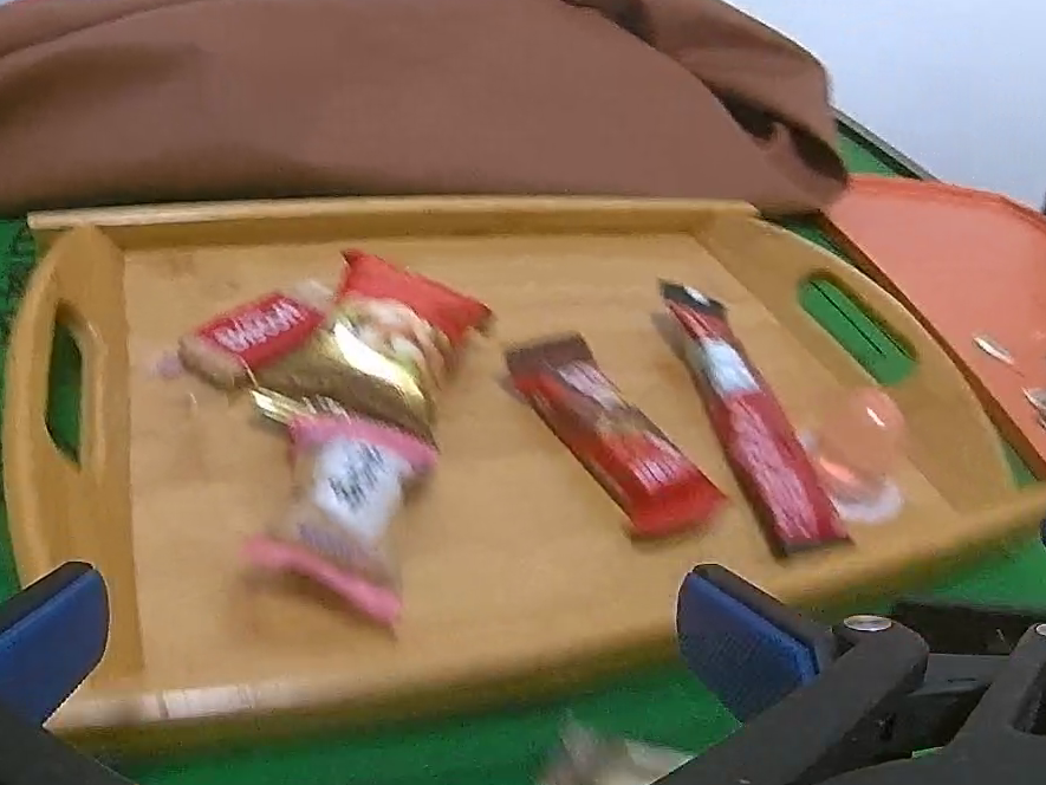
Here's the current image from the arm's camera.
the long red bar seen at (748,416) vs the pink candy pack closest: pink candy pack
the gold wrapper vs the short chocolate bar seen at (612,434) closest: gold wrapper
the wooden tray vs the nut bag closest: wooden tray
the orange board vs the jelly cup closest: jelly cup
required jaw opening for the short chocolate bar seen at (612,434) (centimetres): 2.7
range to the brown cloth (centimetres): 41.9
